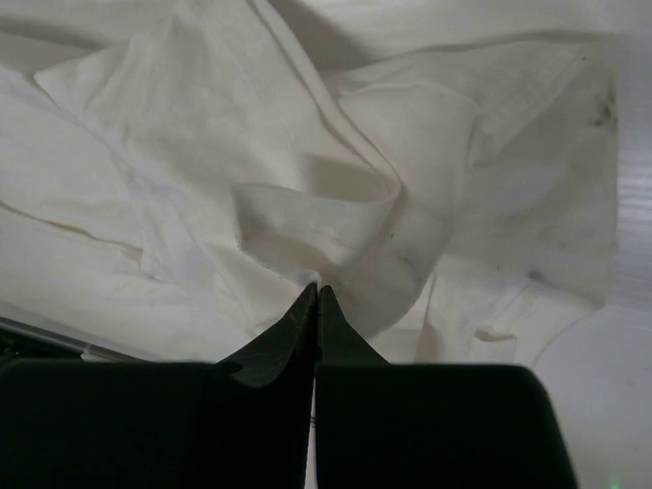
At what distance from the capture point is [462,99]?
0.15 m

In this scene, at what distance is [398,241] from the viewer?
0.19m

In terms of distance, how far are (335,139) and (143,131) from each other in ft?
0.33

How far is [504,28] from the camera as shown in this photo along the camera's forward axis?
14.1cm

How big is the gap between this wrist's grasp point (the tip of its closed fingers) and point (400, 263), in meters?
0.06

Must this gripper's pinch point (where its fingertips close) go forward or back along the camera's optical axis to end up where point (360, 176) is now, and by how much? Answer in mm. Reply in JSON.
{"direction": "forward", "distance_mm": 28}

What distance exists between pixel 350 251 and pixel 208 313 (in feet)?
0.56

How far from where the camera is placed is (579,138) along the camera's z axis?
0.15m

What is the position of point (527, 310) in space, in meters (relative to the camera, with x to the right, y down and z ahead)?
(0.100, 0.036, 0.207)

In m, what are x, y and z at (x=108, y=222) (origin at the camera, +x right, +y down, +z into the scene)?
(-0.160, -0.013, 0.281)

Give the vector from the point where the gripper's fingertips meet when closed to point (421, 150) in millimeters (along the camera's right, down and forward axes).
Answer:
(42, -58, 20)

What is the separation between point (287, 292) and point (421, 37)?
0.15 metres

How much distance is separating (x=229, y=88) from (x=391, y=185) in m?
0.08

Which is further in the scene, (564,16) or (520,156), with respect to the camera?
(520,156)

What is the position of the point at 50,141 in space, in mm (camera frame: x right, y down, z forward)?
(-184, -65, 255)

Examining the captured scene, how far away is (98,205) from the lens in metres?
0.27

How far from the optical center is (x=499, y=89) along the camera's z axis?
5.90 inches

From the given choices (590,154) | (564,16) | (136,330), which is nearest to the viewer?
(564,16)

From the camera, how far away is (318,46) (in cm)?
16.6

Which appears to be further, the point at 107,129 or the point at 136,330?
the point at 136,330

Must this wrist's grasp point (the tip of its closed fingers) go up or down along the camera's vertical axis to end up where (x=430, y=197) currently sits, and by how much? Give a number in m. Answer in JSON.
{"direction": "up", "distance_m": 0.039}

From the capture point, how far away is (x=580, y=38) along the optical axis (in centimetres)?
13.6

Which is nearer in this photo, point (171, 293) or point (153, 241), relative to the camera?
point (153, 241)

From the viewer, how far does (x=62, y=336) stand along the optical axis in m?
0.44

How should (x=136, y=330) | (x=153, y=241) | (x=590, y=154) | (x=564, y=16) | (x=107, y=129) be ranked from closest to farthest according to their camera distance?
(x=564, y=16) → (x=590, y=154) → (x=107, y=129) → (x=153, y=241) → (x=136, y=330)

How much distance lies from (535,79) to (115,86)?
187 millimetres
